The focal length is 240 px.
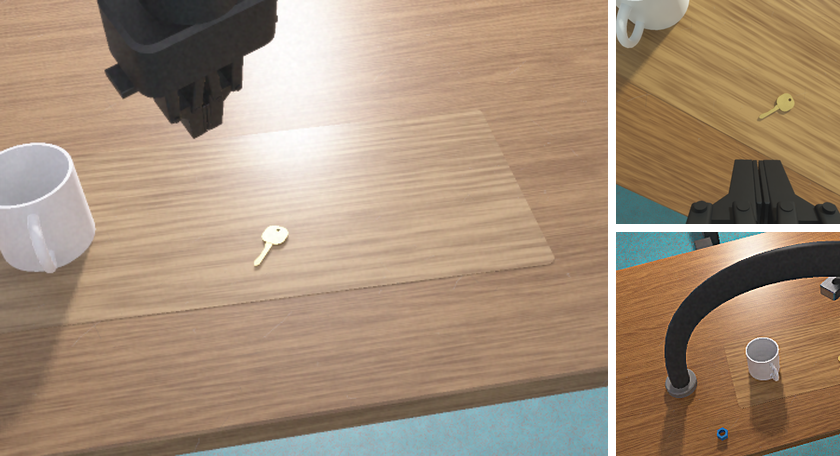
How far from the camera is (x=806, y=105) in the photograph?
0.321m

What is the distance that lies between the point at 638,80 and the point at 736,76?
4.89 inches

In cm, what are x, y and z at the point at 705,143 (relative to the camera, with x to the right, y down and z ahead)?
(-2.9, 4.1, 31.5)

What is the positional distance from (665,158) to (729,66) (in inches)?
5.66

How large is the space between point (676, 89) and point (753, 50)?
0.371 feet

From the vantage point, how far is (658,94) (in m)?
0.311

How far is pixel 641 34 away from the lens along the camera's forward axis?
290 mm

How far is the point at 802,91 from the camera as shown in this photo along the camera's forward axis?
32.1 centimetres

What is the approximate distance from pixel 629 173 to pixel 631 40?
0.162m

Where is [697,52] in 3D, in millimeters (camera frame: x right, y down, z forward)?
(-39, -78, 314)

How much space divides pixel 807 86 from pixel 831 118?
5.6cm

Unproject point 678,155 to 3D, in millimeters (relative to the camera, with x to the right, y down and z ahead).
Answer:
(-64, 56, 313)

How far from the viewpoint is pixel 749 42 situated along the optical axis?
1.042 feet

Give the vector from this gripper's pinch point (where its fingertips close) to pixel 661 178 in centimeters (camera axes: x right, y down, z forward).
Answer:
(-9.9, 5.3, 19.0)

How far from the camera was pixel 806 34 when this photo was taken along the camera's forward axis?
0.322m

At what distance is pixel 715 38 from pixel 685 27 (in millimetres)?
40

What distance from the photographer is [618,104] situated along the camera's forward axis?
1.014 ft

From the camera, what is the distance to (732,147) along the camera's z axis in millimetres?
316

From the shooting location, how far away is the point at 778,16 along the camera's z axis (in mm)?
320
